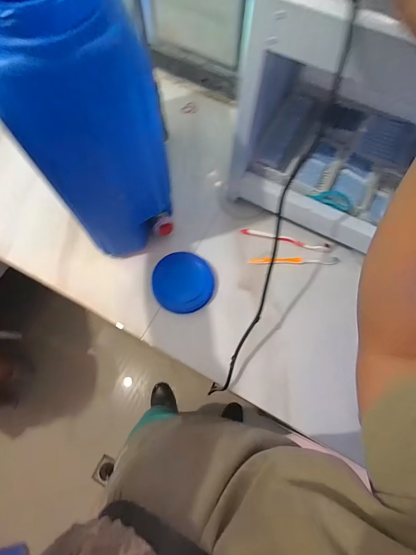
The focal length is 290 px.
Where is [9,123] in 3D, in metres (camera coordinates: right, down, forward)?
(-0.208, -0.160, 0.306)

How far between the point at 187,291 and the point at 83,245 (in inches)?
9.88

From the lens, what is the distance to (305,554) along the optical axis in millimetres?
197

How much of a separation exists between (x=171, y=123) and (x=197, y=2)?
22.6 centimetres

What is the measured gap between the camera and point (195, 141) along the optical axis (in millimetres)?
776

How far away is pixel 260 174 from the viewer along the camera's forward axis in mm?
576

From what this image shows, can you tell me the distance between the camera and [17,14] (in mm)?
228

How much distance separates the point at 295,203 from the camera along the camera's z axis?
563mm

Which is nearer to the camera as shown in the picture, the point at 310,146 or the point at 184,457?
the point at 184,457

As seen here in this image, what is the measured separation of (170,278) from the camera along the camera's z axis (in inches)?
22.43

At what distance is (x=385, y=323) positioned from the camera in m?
0.244

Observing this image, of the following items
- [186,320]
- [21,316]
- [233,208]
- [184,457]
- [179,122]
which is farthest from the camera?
[21,316]

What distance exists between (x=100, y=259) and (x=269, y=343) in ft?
1.256

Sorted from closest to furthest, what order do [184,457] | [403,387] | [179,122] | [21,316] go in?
1. [403,387]
2. [184,457]
3. [179,122]
4. [21,316]

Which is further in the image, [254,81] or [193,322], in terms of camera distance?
[193,322]

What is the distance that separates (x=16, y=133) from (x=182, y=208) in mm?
365

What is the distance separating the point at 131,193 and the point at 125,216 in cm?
5.4

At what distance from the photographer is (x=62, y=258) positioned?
603 millimetres

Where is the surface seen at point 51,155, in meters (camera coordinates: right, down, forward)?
(-0.193, -0.149, 0.360)

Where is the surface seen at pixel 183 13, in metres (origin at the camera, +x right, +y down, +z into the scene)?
(-0.050, -0.531, 0.604)

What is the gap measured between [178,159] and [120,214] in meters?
0.355

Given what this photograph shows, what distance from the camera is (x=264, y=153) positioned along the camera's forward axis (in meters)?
0.589

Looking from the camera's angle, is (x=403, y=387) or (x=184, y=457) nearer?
(x=403, y=387)
